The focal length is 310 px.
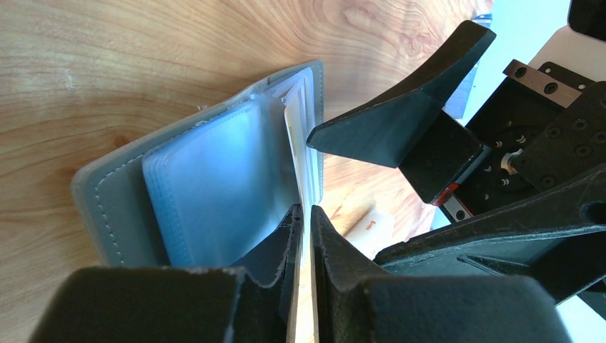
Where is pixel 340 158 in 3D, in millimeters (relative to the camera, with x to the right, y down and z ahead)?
(26, -13, 253)

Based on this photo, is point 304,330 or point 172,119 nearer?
point 172,119

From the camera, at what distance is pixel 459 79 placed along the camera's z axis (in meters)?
0.18

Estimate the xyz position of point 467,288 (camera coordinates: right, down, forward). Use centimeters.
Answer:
(1.7, 1.2, 3.2)

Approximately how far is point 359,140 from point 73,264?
14.9cm

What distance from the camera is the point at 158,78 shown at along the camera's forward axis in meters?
0.12

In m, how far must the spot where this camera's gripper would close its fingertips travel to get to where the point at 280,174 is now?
0.02

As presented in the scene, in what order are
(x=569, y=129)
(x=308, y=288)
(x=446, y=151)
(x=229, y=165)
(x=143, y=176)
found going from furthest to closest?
(x=308, y=288)
(x=446, y=151)
(x=569, y=129)
(x=229, y=165)
(x=143, y=176)

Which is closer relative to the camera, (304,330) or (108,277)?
(108,277)

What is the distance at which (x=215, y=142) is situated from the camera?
109mm

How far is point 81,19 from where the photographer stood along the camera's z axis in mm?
91

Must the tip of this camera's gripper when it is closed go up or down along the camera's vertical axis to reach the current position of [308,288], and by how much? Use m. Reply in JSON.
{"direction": "down", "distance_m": 0.082}

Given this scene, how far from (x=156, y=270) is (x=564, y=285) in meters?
0.15

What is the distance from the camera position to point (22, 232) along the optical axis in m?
0.09

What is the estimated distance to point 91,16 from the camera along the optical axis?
0.09 m

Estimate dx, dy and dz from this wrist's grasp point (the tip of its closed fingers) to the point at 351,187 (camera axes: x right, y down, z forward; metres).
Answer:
(0.041, -0.005, 0.139)

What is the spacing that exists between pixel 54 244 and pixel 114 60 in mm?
64

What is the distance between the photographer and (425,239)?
114 millimetres

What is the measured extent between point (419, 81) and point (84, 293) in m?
0.18

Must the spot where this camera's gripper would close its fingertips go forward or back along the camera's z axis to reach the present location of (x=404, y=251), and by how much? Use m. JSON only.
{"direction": "back", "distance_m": 0.037}

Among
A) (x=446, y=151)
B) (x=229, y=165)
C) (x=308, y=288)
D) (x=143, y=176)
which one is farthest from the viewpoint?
(x=308, y=288)

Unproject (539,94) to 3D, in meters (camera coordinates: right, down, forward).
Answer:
(0.121, -0.042, 0.160)

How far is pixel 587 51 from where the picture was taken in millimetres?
153

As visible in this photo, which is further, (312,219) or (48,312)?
(312,219)

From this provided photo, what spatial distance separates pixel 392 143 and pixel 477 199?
6.0 cm

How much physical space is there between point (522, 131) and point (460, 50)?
0.06 meters

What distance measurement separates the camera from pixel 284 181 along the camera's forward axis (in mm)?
153
